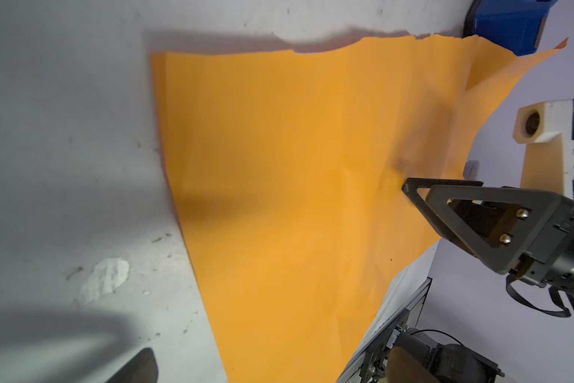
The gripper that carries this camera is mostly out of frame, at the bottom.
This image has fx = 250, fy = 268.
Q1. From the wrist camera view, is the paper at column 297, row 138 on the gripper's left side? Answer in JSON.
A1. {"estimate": false}

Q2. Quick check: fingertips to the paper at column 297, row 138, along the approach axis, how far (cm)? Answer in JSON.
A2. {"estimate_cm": 7.0}

